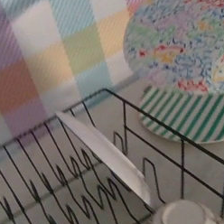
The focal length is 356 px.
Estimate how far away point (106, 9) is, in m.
0.758
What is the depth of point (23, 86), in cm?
71.5
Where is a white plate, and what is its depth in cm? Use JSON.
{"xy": [102, 154], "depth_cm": 42.5}
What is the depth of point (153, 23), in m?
0.478
